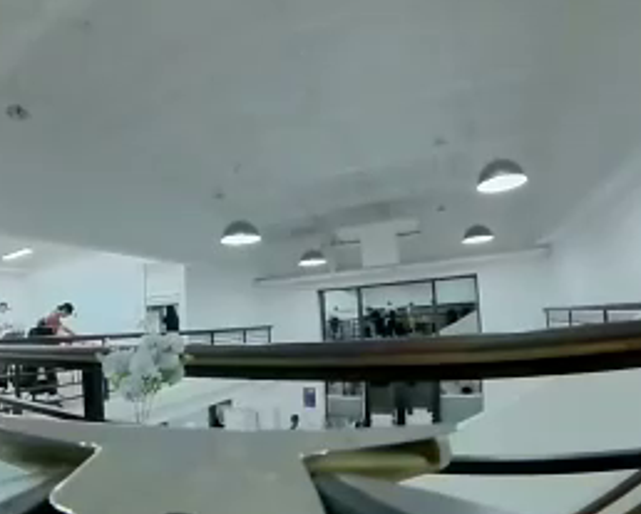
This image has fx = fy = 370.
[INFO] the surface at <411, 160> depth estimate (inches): 202.1
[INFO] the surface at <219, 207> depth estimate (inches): 216.0
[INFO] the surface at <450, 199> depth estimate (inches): 243.4
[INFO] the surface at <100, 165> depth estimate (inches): 142.1
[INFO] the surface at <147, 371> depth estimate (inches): 21.0
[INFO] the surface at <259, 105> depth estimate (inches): 146.4
